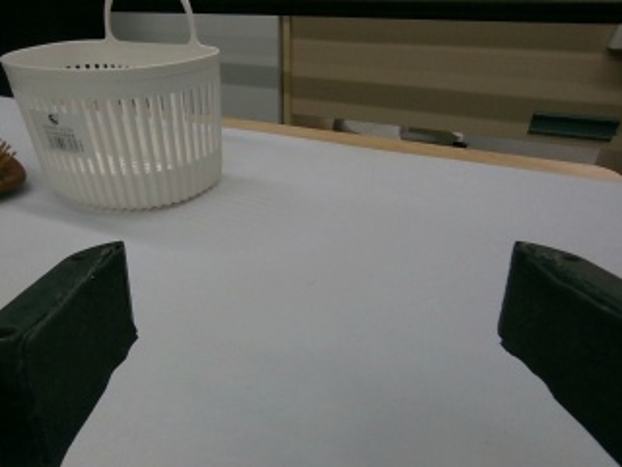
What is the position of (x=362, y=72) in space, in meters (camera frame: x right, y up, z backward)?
(0.164, 0.520, -1.385)

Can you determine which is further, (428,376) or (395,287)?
(395,287)

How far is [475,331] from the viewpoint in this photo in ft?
0.686

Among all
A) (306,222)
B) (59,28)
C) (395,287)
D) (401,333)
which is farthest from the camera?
(59,28)

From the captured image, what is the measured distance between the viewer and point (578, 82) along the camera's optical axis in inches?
47.87

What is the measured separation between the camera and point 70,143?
0.267 metres

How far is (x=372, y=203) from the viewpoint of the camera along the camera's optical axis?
1.054ft

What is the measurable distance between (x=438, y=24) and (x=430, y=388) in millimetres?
1293

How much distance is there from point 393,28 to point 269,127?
3.066 ft

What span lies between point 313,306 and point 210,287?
0.058m

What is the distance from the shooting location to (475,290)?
235mm

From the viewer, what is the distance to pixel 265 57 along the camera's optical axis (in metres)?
1.446

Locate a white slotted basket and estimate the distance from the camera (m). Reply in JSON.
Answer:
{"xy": [119, 146], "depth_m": 0.270}

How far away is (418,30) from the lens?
1265 mm

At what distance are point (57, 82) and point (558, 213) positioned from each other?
1.137ft

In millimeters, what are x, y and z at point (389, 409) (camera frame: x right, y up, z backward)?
(31, -69, -169)

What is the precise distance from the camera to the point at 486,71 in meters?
1.271

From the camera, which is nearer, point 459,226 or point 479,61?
point 459,226
